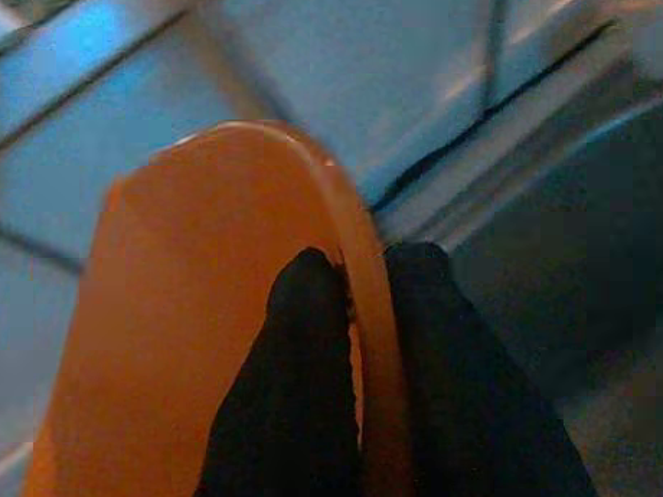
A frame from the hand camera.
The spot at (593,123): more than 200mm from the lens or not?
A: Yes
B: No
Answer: A
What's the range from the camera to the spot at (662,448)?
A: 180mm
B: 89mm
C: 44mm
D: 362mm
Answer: D
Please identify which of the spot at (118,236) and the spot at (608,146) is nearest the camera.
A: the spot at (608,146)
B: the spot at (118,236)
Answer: B
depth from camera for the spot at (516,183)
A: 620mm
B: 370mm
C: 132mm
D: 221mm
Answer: B
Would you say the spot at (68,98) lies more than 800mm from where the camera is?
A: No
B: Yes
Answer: A
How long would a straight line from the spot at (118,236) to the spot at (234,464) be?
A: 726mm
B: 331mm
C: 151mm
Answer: C
